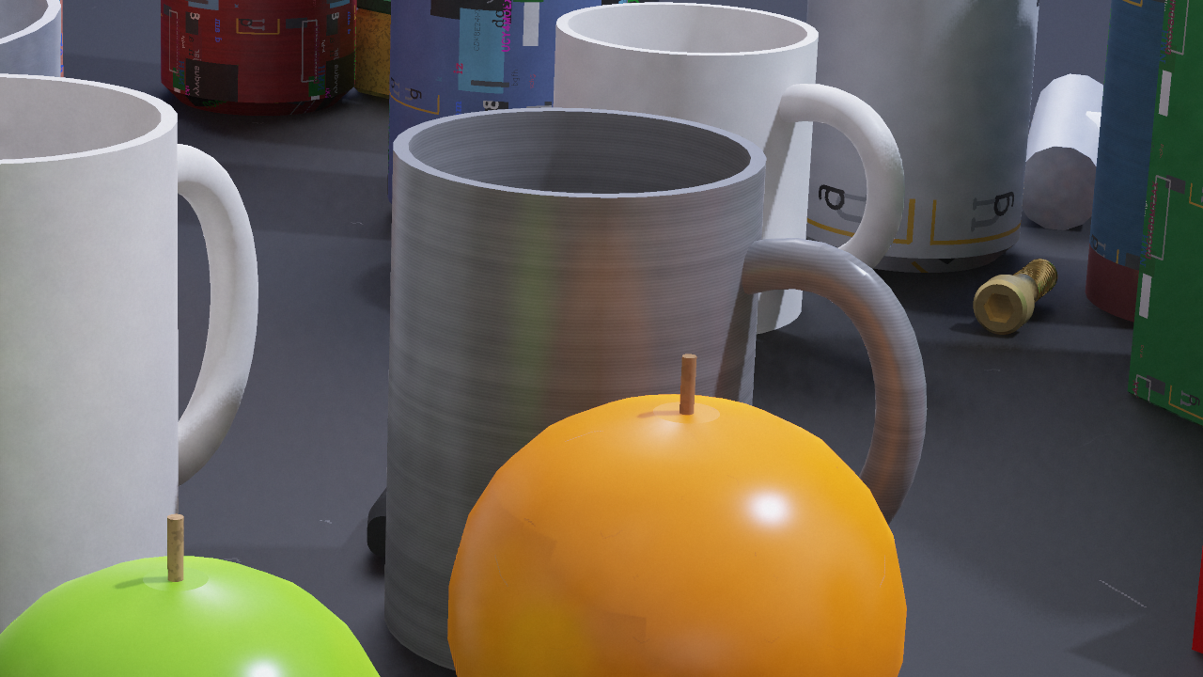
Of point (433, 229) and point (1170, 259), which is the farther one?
point (1170, 259)

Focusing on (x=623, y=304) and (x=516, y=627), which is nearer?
(x=516, y=627)

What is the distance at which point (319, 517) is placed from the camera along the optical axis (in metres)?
0.665

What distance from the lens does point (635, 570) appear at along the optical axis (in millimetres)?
487

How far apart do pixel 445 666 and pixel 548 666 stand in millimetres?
100

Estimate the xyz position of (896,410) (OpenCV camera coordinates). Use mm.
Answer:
(56, 14, 573)

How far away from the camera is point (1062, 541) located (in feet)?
2.197

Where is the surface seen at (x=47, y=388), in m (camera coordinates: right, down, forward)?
(-0.100, 0.009, 0.540)

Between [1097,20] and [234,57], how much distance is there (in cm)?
41.2

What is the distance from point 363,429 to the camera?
0.724m

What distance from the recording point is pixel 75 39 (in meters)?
1.140

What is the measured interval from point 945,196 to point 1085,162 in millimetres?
77

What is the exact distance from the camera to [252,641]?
447 mm

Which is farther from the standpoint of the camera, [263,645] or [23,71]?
[23,71]

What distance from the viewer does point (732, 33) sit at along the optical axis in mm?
845

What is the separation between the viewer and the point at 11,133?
0.593 m

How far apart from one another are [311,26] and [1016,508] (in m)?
0.414

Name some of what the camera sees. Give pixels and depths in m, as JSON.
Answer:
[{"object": "bolt", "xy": [1013, 296], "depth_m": 0.814}]
